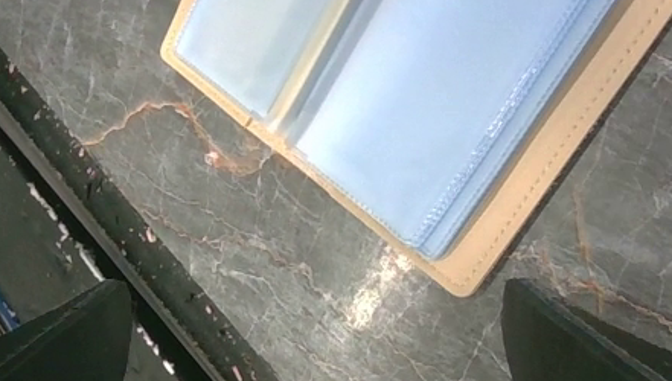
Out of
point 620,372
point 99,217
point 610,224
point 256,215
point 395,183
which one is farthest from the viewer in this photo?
point 99,217

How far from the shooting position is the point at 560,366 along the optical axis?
0.11 metres

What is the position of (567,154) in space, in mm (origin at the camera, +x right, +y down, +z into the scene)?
(64, -10, 184)

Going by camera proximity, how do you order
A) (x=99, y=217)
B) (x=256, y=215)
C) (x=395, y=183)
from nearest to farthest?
(x=395, y=183)
(x=256, y=215)
(x=99, y=217)

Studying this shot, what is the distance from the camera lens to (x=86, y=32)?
29.5 centimetres

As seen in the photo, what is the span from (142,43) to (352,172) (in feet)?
0.40

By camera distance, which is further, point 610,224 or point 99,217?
point 99,217

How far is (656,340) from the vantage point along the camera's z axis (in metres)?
0.17

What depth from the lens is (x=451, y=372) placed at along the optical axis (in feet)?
0.67

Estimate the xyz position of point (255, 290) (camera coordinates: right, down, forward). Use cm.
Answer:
(-3.0, 3.7, 24.3)

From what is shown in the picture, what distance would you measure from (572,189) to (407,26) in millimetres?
69

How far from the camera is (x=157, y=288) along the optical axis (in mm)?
282

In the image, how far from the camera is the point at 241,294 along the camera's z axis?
0.809 feet

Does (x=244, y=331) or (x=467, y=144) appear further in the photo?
(x=244, y=331)

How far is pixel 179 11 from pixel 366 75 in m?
0.09

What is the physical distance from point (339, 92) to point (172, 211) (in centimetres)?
9.2

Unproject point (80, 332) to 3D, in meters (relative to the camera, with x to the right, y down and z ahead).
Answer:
(-0.046, 0.026, 0.116)

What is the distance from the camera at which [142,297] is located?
28.3 cm

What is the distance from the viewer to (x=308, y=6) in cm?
22.4

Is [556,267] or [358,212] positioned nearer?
[556,267]

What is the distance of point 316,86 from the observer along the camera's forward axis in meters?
0.22

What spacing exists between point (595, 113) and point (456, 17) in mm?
48

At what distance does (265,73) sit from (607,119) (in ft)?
0.37
